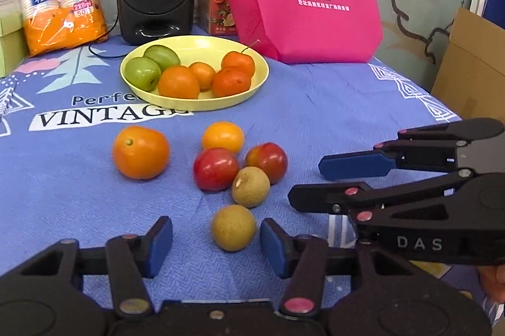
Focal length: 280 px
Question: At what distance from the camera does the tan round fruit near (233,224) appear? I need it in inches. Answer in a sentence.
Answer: The camera is separated from the tan round fruit near (233,224) by 5.9 inches.

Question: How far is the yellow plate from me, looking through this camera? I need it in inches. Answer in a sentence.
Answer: In camera coordinates, the yellow plate has a depth of 15.6 inches.

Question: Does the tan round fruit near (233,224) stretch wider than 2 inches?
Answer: No.

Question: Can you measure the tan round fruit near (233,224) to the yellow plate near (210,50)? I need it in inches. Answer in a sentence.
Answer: The direct distance between the tan round fruit near (233,224) and the yellow plate near (210,50) works out to 12.3 inches.

